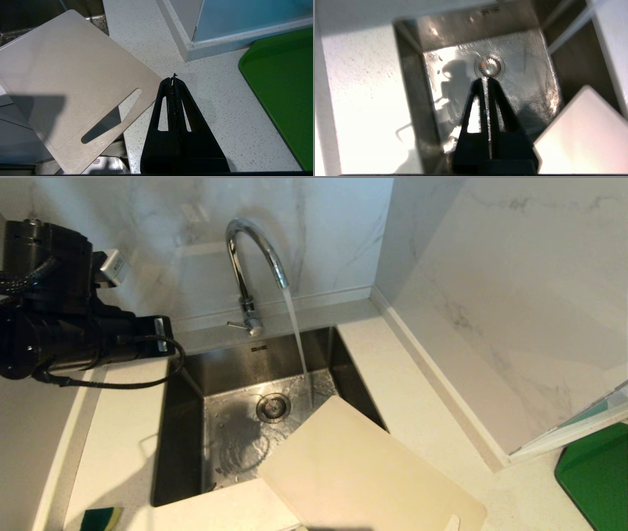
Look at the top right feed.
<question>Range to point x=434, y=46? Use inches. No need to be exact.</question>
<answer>Approx. 23 in.</answer>
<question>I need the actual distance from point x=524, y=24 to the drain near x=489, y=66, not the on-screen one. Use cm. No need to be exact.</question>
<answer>Approx. 19 cm.</answer>
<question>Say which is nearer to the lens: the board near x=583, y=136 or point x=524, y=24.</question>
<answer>The board near x=583, y=136.</answer>
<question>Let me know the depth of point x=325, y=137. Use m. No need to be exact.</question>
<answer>Approx. 0.32 m.</answer>
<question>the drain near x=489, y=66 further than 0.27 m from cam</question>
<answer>Yes.</answer>
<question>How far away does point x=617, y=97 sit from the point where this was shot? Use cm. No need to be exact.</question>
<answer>Approx. 42 cm.</answer>
